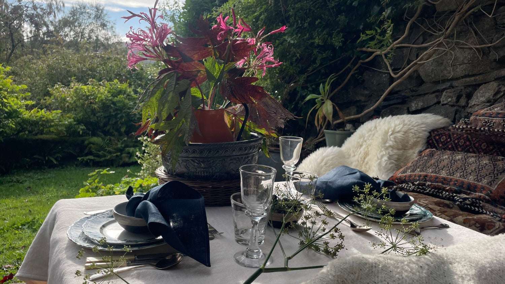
- Is the distance from the camera to the navy blue linen napkin at 174,217 smaller than the distance from the camera to the ornate metal planter?
- Yes.
- Range to the stacked plate at 110,233, in inches?
- 34.6 in.
- Find the depth of the white dinner plate at 90,243. In inches, please.
- 32.4 in.
